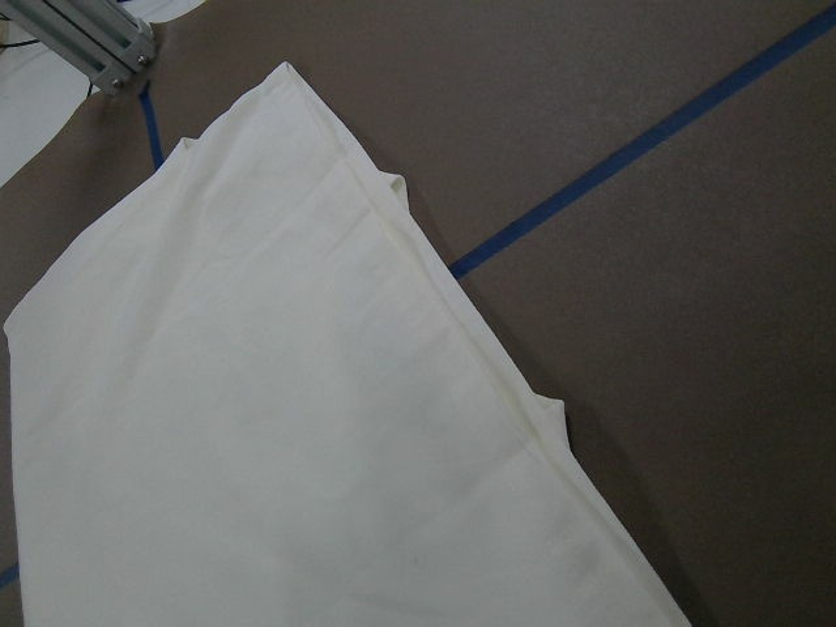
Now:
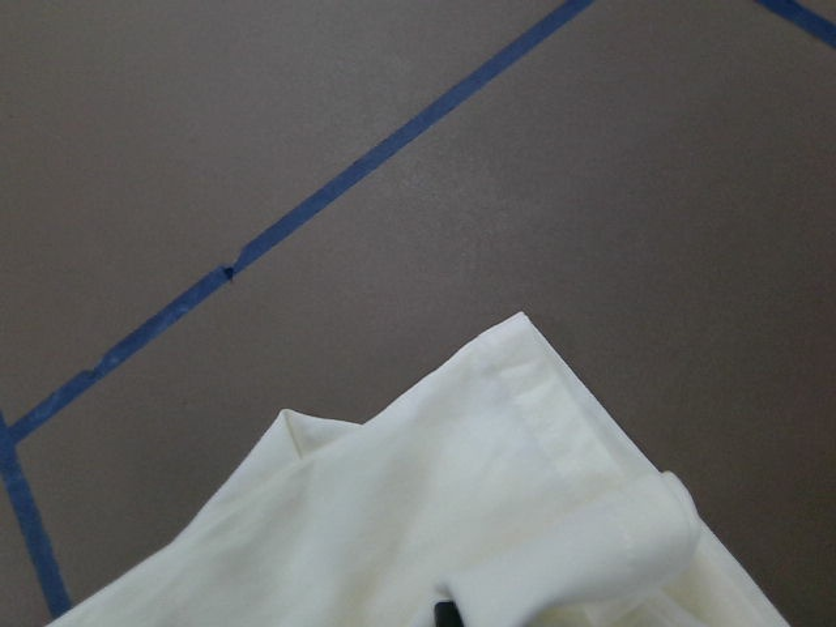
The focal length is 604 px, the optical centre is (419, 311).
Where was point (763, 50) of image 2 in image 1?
out of view
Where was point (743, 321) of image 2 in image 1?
out of view
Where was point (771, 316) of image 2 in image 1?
out of view
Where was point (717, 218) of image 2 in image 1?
out of view
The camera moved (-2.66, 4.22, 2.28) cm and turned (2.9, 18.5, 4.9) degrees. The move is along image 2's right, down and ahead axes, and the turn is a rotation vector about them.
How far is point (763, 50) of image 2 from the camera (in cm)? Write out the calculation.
Same point in image 1: out of view, so can't triangulate
Depth by eye ≈ 25.9 cm
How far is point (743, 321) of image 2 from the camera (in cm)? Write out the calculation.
Same point in image 1: out of view, so can't triangulate
Depth by eye ≈ 21.9 cm
